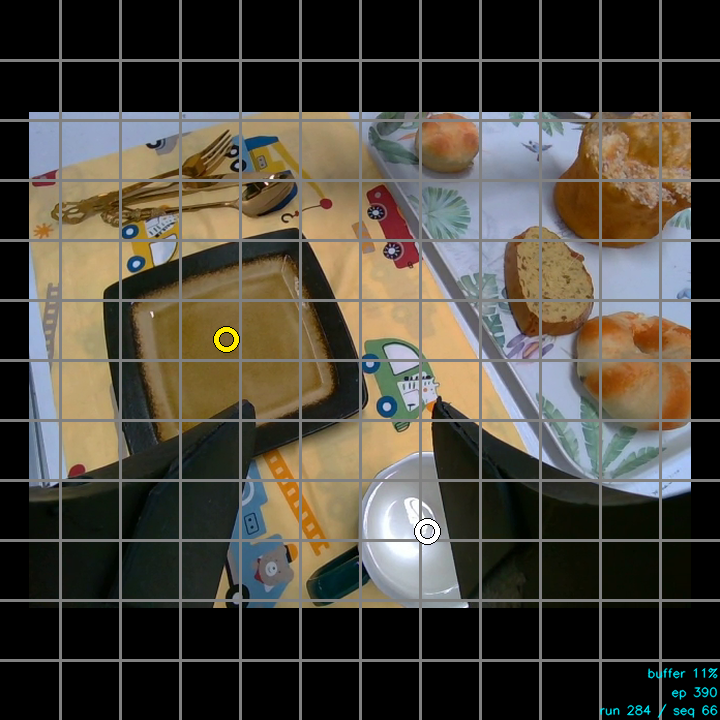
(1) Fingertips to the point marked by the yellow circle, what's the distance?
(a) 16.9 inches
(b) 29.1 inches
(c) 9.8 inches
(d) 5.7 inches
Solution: (c)
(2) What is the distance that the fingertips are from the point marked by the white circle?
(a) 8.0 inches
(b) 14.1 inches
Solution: (a)
